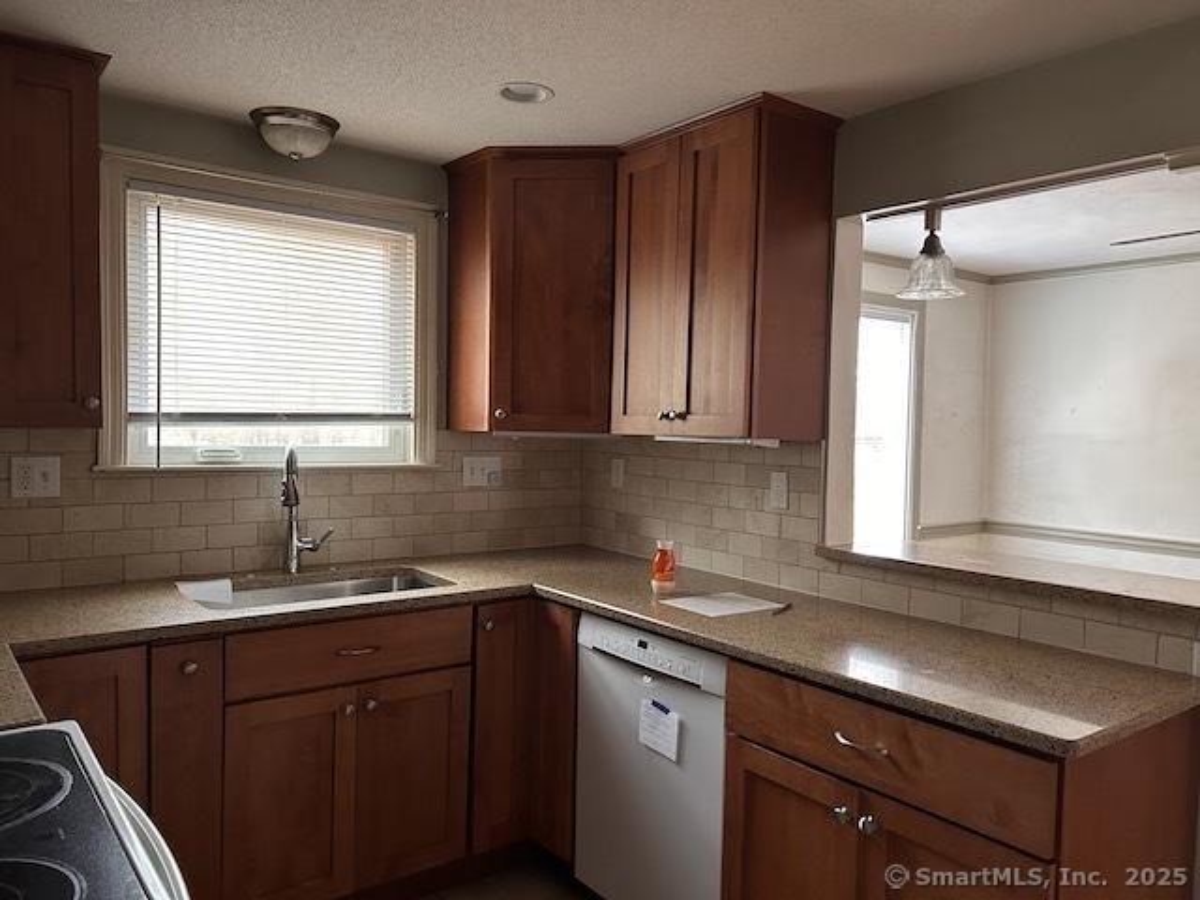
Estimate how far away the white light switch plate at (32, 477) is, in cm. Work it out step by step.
Endpoints: (10, 477), (60, 477)
Real size ~ 13.9 cm
Apparent size = 60 - 10 = 50 px
Focal length ~ 910 px
Depth = focal length * real size / apparent size = 910 * 13.9 / 50 = 253.0 cm
